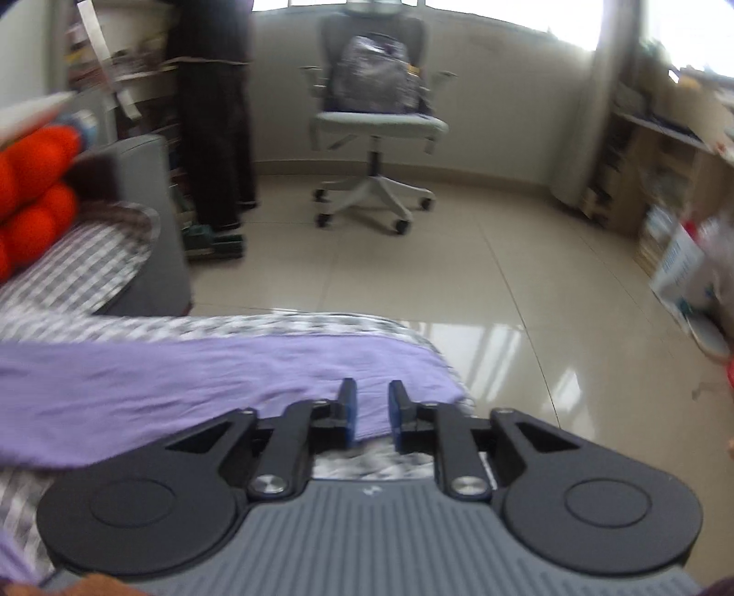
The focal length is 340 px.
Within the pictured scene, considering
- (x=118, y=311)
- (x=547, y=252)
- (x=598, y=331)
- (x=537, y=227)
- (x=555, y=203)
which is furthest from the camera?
(x=555, y=203)

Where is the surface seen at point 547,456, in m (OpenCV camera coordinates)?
(0.039, 0.034, 0.063)

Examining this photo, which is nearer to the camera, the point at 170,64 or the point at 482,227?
the point at 170,64

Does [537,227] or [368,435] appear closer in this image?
[368,435]

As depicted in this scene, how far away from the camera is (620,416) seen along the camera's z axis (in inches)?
25.08

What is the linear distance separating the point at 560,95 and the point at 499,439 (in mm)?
2186

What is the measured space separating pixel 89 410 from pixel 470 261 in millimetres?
1185

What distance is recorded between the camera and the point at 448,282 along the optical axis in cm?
107.8

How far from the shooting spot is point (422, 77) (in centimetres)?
125.5

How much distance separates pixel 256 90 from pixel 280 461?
2174mm

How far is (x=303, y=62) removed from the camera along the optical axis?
155.6cm

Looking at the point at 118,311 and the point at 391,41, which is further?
the point at 391,41

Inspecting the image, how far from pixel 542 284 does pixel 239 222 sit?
1.174 meters

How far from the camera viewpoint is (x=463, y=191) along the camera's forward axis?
1.820m

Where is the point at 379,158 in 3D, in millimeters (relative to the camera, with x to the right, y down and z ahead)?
(47, -636, 1396)

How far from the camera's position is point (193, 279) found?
1036 millimetres

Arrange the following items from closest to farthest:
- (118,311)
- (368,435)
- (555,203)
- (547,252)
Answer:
1. (368,435)
2. (118,311)
3. (547,252)
4. (555,203)

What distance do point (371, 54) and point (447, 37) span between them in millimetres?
700

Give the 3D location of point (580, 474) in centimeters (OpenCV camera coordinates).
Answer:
(4.4, 3.5, 5.4)

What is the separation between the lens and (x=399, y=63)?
111.4 cm

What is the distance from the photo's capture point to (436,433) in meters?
0.084

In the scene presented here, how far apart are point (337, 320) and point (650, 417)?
0.862m

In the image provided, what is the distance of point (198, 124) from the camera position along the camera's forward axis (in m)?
1.015
